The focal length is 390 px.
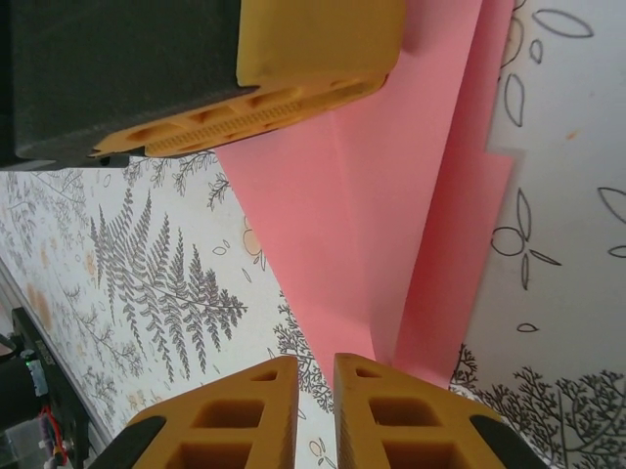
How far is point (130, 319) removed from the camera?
23.1 centimetres

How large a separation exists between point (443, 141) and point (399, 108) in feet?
0.046

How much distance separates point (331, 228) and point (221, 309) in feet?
0.236

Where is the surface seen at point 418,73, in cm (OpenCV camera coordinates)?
(2.4, -3.7, 8.9)

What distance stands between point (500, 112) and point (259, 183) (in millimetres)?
78

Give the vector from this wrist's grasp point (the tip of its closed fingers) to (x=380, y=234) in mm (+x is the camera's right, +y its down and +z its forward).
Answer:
(18, -34, 12)

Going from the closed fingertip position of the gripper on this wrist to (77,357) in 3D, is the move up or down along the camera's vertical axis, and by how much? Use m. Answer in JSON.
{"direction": "down", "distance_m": 0.069}

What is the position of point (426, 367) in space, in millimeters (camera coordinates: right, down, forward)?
(30, 35, 101)

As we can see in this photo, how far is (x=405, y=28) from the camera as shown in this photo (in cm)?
8.7

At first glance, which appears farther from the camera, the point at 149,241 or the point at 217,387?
the point at 149,241

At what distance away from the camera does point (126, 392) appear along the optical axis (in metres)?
0.255

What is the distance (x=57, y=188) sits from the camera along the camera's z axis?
0.286m

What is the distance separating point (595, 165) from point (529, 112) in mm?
16

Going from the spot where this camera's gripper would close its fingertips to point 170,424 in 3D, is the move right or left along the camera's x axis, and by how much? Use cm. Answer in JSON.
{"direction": "left", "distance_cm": 2.4}

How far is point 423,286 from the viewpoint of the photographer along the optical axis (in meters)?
0.099

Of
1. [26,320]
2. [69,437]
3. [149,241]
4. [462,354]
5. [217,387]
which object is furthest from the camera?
[26,320]

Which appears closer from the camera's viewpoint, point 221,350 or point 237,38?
point 237,38

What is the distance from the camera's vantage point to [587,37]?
0.226 feet

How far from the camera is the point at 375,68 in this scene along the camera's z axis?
0.074 meters

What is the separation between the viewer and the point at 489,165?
83 millimetres

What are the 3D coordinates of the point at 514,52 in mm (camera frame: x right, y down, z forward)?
(40, -36, 77)

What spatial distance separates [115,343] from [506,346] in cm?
24.6

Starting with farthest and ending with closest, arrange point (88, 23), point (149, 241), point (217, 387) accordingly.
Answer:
point (149, 241) → point (217, 387) → point (88, 23)

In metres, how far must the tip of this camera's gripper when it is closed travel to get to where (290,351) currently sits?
0.045

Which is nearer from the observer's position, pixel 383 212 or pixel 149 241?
pixel 383 212

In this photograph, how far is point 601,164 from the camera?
7.0 centimetres
